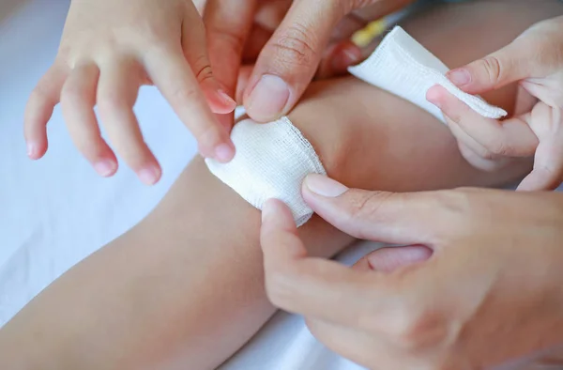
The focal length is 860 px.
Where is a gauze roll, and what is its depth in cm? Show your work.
Pixel: (414, 73)
Opposite edges: (372, 54), (504, 115)
Apparent size = √((504 − 372)² + (115 − 54)²) = 145 px
True size ≈ 6.5 cm
Distance from the camera = focal length × true size ÷ apparent size = 860 × 6.5 ÷ 145 = 38.6 cm
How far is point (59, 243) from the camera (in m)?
0.42
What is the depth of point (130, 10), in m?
0.37
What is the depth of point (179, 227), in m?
0.37
